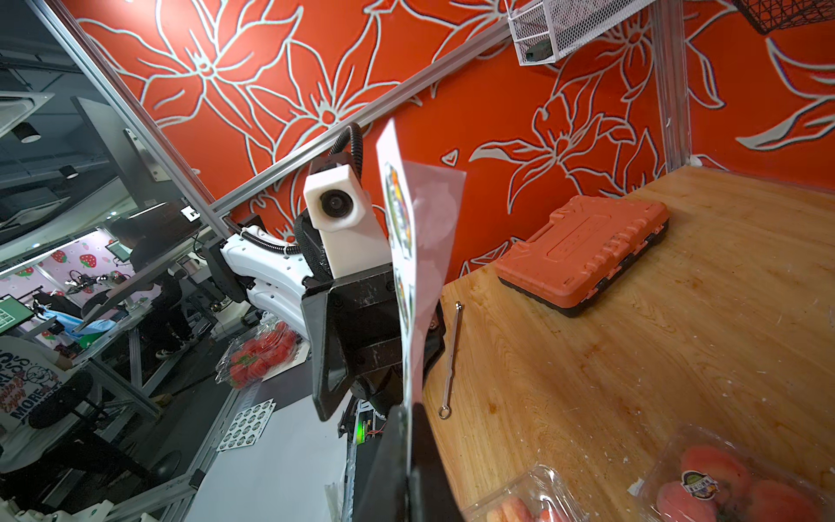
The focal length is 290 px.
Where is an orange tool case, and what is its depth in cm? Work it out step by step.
Position in the image: (561, 267)
Edge pixels: (528, 295), (631, 200)
Size in pixels = √((631 - 528)² + (295 - 200)²) = 140 px
Physical size ≈ 27.1 cm
Distance = focal length × physical size / size in pixels = 290 × 27.1 / 140 = 56.1 cm
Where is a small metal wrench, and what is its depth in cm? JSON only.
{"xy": [445, 412], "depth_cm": 47.0}
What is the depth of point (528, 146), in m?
0.69
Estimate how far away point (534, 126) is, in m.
0.67
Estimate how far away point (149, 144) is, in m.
0.61
